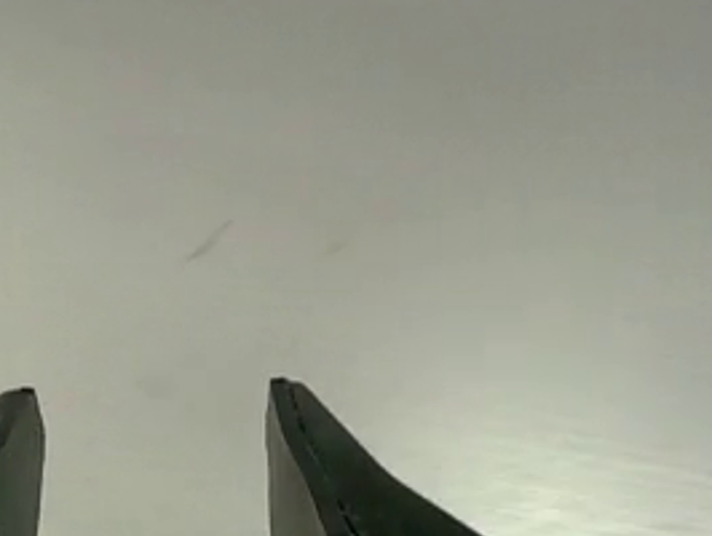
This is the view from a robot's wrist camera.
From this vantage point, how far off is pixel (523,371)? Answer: about 34.2 cm
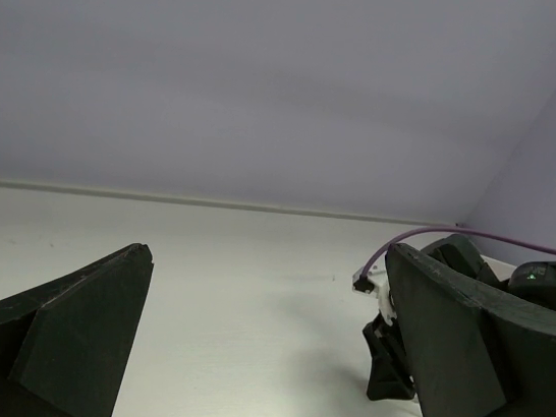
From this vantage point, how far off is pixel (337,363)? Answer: about 57.4 cm
